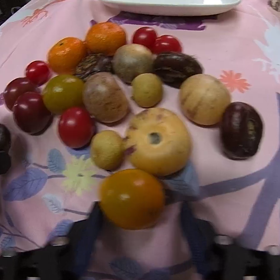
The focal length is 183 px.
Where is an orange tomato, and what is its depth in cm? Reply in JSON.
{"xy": [132, 199], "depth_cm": 10.0}
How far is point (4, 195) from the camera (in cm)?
13.8
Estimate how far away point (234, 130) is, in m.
0.11
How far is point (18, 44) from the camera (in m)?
0.23
